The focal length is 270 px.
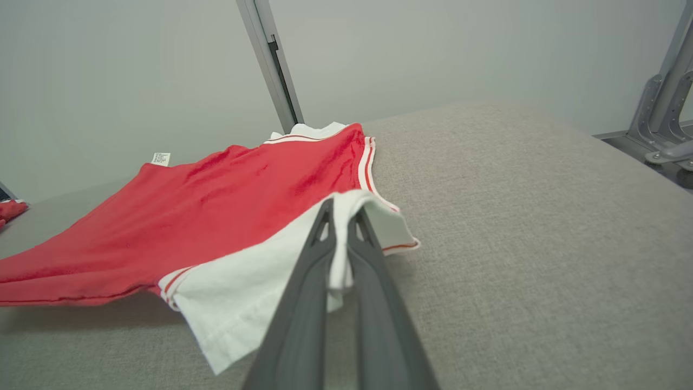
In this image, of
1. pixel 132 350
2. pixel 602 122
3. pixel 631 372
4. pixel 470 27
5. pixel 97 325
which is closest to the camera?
pixel 631 372

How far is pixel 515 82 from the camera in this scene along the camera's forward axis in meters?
0.701

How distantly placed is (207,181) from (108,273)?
15.3cm

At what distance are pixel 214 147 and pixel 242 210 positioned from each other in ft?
1.909

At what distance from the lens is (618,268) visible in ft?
0.570

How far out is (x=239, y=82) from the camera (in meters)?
0.678

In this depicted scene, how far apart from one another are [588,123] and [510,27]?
40.6 centimetres

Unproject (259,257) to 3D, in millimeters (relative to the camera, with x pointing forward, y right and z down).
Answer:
(121, -39, 30)

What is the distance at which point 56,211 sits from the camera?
43.3 cm

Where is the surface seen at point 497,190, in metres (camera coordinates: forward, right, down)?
(0.251, 0.144, -0.001)

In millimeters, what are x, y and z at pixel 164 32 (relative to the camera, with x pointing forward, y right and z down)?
(606, -423, -371)

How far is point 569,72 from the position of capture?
685 millimetres

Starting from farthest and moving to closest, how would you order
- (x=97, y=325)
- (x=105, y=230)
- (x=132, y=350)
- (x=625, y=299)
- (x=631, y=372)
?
(x=105, y=230) → (x=97, y=325) → (x=132, y=350) → (x=625, y=299) → (x=631, y=372)

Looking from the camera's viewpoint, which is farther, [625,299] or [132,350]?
[132,350]

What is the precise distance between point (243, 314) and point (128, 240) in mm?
246

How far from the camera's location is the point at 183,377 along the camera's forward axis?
0.173 m

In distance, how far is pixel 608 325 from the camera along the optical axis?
0.151 m

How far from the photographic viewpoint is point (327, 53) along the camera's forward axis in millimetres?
655

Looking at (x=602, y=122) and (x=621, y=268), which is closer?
(x=621, y=268)

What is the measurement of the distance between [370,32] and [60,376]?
737 millimetres

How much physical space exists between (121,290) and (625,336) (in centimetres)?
34.6

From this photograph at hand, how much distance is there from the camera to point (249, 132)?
75.7 cm

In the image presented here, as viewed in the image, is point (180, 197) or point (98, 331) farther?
point (180, 197)
